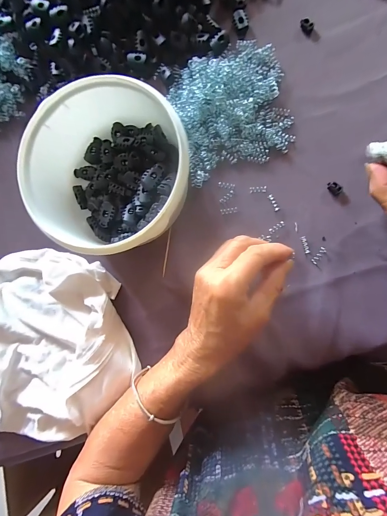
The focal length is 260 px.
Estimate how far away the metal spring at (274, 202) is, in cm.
28.6
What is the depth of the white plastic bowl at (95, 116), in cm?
27.3
